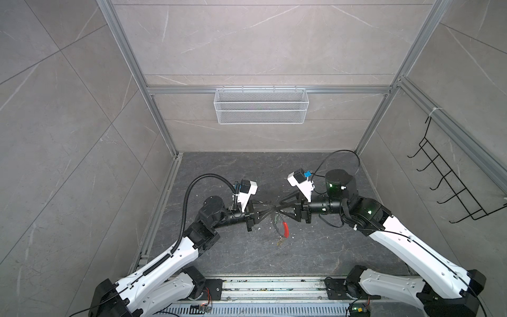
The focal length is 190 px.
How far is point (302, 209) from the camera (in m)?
0.529
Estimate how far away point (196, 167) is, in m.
1.153
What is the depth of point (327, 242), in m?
0.877
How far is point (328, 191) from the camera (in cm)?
51.0
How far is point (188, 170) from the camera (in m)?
1.147
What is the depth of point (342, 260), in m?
0.826
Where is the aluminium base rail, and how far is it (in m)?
(275, 289), 0.767 m
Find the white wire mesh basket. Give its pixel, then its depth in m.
(229, 103), 0.919 m
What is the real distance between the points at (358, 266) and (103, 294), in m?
0.744
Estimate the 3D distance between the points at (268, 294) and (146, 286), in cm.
48.0
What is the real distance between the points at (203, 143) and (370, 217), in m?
1.008
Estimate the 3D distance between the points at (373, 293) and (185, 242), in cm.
60.4
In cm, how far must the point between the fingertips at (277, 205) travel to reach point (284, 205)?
4.3
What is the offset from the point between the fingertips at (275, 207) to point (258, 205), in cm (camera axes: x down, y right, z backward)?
-1.3, -5.6, 2.6
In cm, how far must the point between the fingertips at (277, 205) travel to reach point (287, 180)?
10.7
